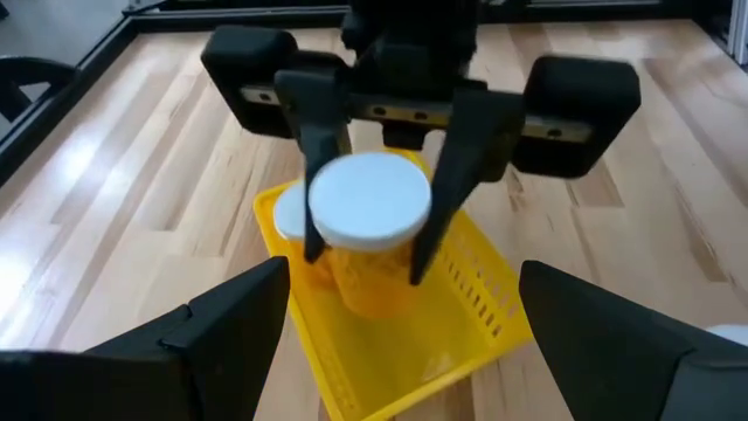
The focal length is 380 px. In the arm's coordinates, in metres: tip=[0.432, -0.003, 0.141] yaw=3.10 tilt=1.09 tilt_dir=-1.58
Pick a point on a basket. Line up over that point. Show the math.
Basket: at (469, 306)
Where the gripper would land: (410, 415)
Error right in the image ≈ 0.041 m
Error up in the image ≈ 0.062 m
Image right, in the arm's axes = (cos(yaw), sin(yaw)) = (cos(3.10), sin(3.10)) = (-0.999, 0.042)
Image up, in the arm's axes = (-sin(yaw), cos(yaw)) = (-0.042, -0.999)
Move = error right × image right + error up × image up = 0.041 × (-0.999, 0.042) + 0.062 × (-0.042, -0.999) = (-0.044, -0.060) m
Goal = tip + move = (0.432, -0.003) + (-0.044, -0.060) = (0.388, -0.063) m
Distance to move = √((-0.044)² + (-0.060)²) = 0.074 m
Lined up to begin with (within 0.02 m)? 0.074 ≥ 0.02, so no
